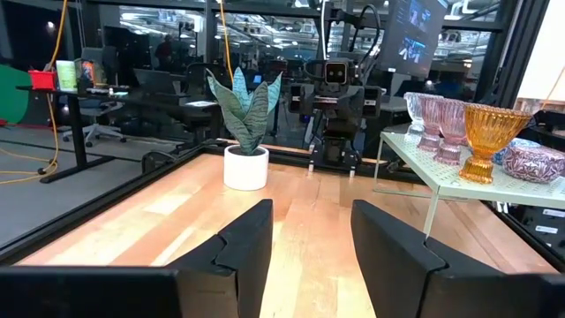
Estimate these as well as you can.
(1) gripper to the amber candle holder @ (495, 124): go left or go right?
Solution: It's right for the amber candle holder @ (495, 124).
